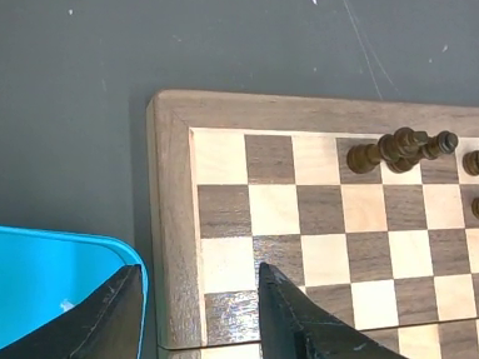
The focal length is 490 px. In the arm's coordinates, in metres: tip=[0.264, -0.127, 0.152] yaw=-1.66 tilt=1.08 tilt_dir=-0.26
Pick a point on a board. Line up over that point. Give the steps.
Board: pixel (459, 292)
Spot straight below the gripper: (127, 290)
Gap right in the image ≈ 0.210 m
Gap up in the image ≈ 0.001 m
Image right, in the arm's axes = (cos(yaw), sin(yaw)) = (cos(-1.66), sin(-1.66)) = (-0.089, -0.996)
Image up, in the arm's axes = (-sin(yaw), cos(yaw)) = (0.996, -0.089)
Move = gap right · image right + gap up · image up = 0.210 · (-0.089, -0.996) + 0.001 · (0.996, -0.089) = (-0.018, -0.209) m
Target = tip + move = (0.264, -0.127) + (-0.018, -0.209) = (0.246, -0.336) m
Distance to move = √((-0.018)² + (-0.209)²) = 0.210 m
Lined up before the move (within 0.02 m)? 0.210 ≥ 0.02, so no
